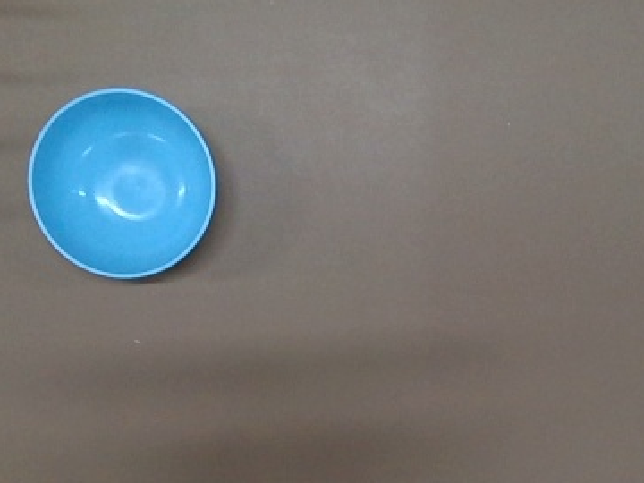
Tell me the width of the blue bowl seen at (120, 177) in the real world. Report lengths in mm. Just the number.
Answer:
134
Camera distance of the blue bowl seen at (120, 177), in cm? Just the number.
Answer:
53.1
